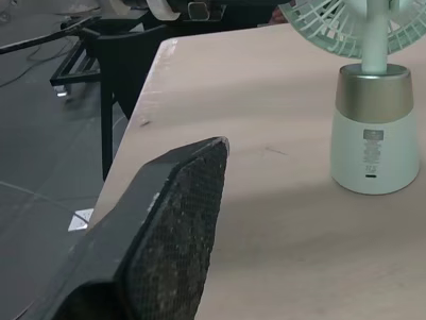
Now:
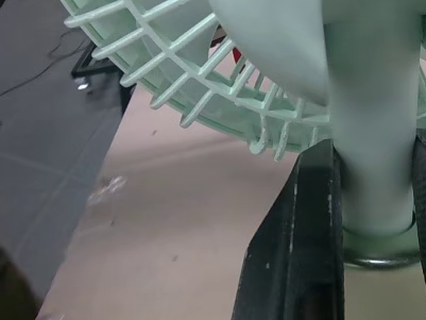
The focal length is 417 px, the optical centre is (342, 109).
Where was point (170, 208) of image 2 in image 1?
hidden
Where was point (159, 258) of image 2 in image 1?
out of view
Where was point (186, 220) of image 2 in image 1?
hidden
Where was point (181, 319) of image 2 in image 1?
out of view
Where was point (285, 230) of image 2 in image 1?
on the gripper
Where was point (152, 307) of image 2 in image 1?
out of view
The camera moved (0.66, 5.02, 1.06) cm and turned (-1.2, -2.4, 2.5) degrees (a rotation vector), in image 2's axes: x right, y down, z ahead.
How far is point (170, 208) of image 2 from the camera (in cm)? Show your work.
Match in image 1: hidden, so can't triangulate
Estimated depth ≈ 27.7 cm
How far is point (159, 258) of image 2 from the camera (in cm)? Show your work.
Match in image 1: out of view, so can't triangulate
Estimated depth ≈ 24.3 cm
